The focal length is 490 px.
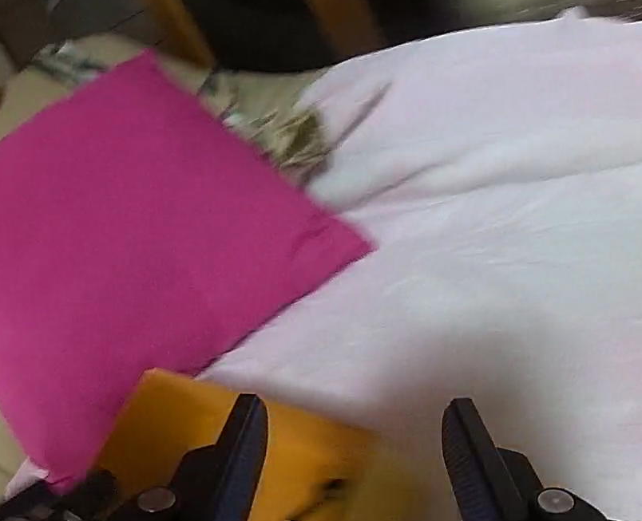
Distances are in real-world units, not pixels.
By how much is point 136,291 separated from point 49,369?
10.2 cm

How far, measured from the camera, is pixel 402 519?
0.21 m

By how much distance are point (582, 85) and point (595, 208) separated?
0.487 ft

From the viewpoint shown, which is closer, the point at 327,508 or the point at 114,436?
the point at 327,508

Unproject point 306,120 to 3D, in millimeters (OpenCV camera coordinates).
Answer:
(-16, -141, 481)

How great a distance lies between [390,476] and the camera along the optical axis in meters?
0.20

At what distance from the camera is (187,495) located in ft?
0.27

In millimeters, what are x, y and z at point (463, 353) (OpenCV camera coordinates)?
(87, 57, 289)

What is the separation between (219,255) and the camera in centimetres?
40.8

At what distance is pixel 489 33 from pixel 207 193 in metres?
0.37

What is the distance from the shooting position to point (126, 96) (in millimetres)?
478

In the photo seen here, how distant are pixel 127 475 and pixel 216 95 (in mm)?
516

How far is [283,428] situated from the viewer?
249 millimetres

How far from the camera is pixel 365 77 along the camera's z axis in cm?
55.8

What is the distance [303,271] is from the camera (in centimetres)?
42.4

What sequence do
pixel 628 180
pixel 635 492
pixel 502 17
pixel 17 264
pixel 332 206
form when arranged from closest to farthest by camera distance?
pixel 635 492 < pixel 628 180 < pixel 17 264 < pixel 332 206 < pixel 502 17

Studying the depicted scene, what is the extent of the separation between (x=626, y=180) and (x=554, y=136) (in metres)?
0.09

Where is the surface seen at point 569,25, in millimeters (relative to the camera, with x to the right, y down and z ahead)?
(265, -258, 440)

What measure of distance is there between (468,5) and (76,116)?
72.0 centimetres

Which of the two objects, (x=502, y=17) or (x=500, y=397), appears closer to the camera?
(x=500, y=397)

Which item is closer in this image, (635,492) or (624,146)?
(635,492)

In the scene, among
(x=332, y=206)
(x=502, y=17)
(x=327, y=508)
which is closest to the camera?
(x=327, y=508)

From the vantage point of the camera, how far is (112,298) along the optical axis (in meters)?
0.38
